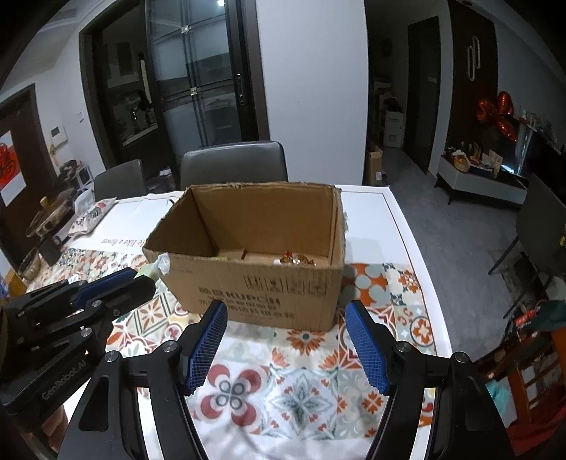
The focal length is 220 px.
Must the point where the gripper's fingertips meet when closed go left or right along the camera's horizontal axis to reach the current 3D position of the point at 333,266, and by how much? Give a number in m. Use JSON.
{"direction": "right", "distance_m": 0.040}

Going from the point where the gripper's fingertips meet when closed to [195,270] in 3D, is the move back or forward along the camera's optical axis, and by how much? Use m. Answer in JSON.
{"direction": "forward", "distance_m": 0.092}

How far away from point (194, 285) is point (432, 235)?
1.74 m

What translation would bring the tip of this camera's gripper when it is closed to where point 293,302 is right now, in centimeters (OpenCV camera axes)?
(0.7, 2.7, 10.3)

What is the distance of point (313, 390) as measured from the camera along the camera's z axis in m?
0.23

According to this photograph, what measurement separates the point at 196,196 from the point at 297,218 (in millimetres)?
168

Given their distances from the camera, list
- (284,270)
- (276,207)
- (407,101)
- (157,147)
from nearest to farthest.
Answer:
1. (284,270)
2. (276,207)
3. (157,147)
4. (407,101)

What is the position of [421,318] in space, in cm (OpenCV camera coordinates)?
(21.3, 11.8, 28.3)

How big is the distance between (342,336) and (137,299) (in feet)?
0.86

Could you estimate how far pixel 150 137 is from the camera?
1.91 m

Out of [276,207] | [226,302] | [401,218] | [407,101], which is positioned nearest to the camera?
[226,302]

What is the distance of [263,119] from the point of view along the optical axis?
45.62 inches

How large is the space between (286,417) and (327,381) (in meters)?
0.07

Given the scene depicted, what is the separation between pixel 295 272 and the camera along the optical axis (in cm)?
19.4

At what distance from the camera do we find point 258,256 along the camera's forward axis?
399 millimetres

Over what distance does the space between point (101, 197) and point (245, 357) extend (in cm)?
103.6

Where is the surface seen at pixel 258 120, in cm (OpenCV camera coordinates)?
(-17.2, -74.7, 116.5)

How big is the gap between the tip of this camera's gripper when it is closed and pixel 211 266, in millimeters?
112

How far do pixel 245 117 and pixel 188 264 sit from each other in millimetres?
1323

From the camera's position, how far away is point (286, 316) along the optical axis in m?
0.26

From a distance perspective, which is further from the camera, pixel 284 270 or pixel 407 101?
pixel 407 101

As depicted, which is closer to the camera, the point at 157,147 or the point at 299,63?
the point at 299,63

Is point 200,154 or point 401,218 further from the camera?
point 200,154

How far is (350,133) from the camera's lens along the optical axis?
1.16 metres

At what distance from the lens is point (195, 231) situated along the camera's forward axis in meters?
0.35

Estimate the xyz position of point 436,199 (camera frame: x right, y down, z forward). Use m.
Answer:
(1.526, -0.447, 1.802)

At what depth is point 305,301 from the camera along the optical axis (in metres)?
0.23
